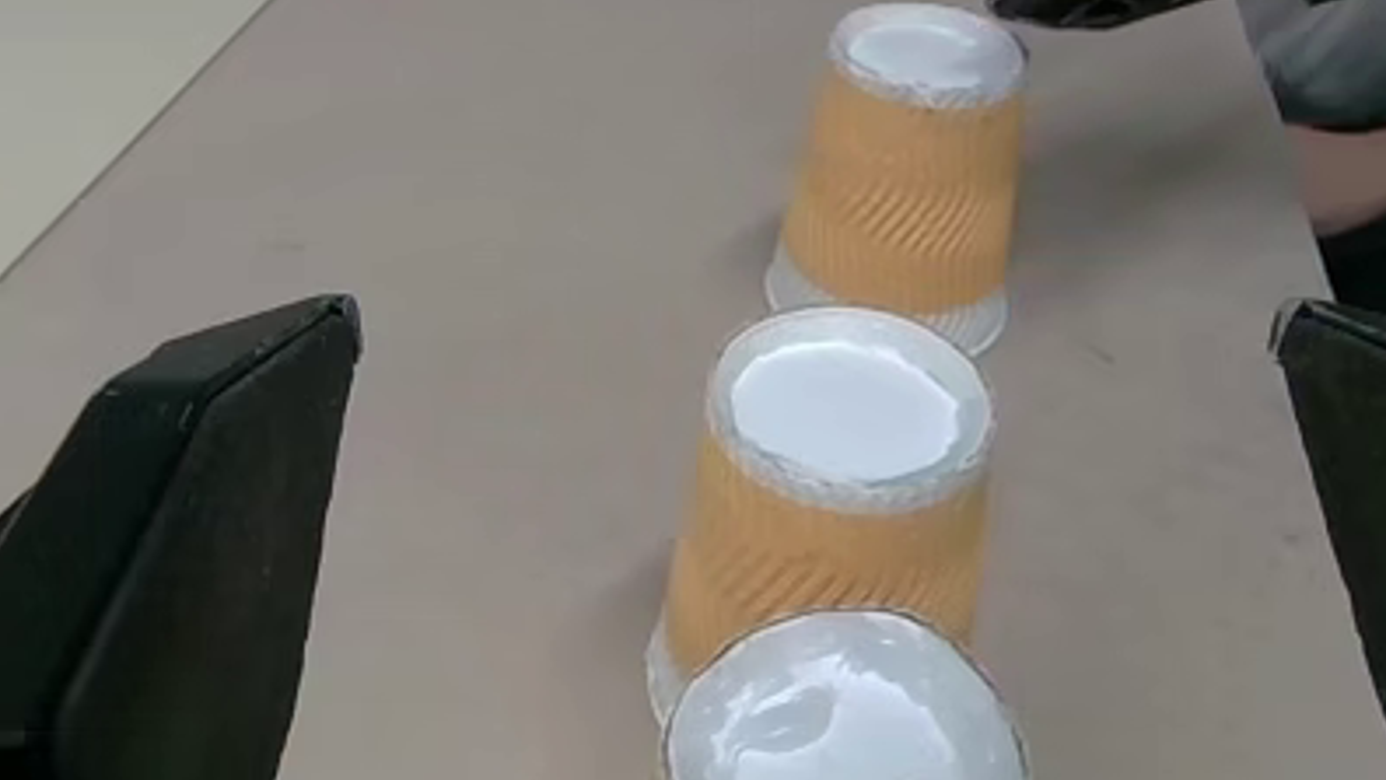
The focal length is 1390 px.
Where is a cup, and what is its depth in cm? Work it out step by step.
Pixel: (901, 211)
Endpoints: (809, 144), (1017, 193)
Apparent size = sqrt((1017 - 809)^2 + (193 - 144)^2) = 214 px
Actual size ≈ 5.8 cm
Depth = focal length * actual size / apparent size = 1390 * 5.8 / 214 = 37.7 cm
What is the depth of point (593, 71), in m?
0.502
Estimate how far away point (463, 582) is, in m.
0.313
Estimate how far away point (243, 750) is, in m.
0.079
